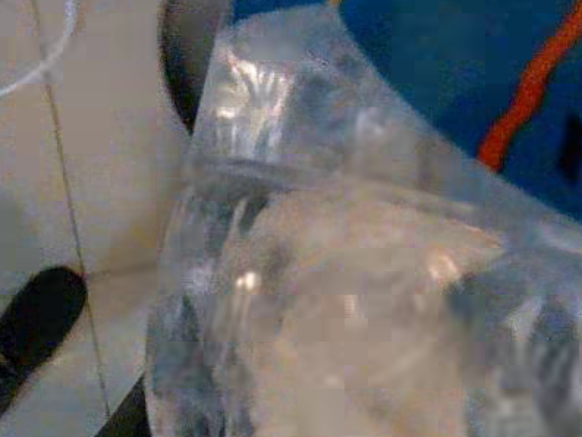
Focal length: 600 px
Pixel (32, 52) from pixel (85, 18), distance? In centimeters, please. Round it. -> 7 centimeters
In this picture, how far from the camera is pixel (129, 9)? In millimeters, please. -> 684 millimeters
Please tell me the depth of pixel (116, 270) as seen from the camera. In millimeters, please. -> 629 millimeters
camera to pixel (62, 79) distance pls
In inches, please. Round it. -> 26 inches
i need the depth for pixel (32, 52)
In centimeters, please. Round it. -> 67 centimeters
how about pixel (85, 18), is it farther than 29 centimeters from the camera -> yes
